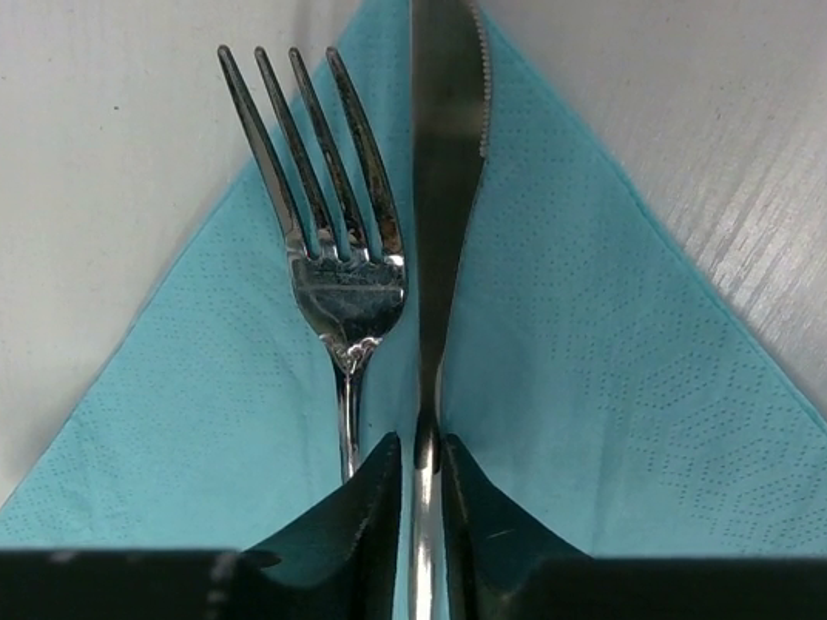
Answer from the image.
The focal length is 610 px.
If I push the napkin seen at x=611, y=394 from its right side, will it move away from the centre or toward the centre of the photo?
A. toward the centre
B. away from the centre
A

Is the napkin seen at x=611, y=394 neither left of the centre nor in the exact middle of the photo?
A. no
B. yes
B

